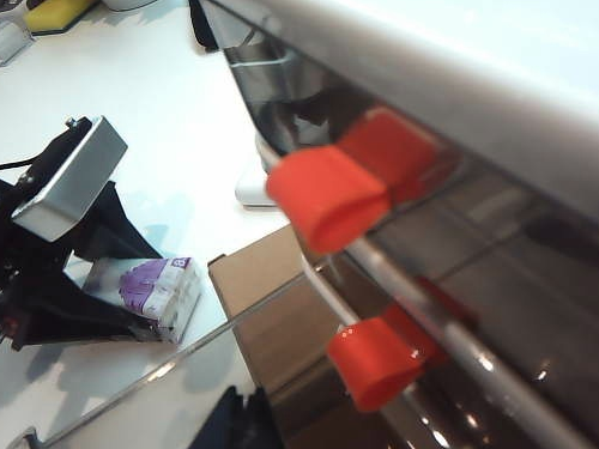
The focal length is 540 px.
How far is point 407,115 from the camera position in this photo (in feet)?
0.224

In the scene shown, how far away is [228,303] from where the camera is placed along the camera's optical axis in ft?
0.802

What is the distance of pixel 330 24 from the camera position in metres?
0.072

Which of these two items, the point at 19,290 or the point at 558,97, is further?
the point at 19,290

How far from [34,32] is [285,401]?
851mm

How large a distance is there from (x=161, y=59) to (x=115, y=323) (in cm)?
43.5

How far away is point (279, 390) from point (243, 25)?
0.476 ft

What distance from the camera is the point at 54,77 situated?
716 millimetres

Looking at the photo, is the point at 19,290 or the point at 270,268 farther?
the point at 19,290

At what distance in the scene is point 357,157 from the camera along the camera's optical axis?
0.089 meters

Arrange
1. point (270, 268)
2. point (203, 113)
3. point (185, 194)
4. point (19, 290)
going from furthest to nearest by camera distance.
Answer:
point (203, 113) > point (185, 194) > point (19, 290) > point (270, 268)

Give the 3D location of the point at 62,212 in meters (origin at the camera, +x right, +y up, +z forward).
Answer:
(-0.115, 0.006, 0.265)

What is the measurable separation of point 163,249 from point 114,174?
5.33 inches

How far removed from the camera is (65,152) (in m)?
0.276

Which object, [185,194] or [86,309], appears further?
[185,194]

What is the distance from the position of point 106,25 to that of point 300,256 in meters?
0.698

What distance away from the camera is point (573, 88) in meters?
0.049

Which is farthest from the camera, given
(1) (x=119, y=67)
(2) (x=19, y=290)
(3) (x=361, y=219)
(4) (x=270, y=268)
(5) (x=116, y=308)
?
(1) (x=119, y=67)

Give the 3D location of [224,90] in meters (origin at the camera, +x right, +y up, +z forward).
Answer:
(-0.080, 0.143, 0.574)

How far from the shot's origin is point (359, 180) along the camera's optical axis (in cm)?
8.2

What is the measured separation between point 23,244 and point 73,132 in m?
0.075

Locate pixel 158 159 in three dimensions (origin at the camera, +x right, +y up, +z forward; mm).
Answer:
(-133, 61, 512)

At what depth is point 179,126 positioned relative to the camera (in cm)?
54.5
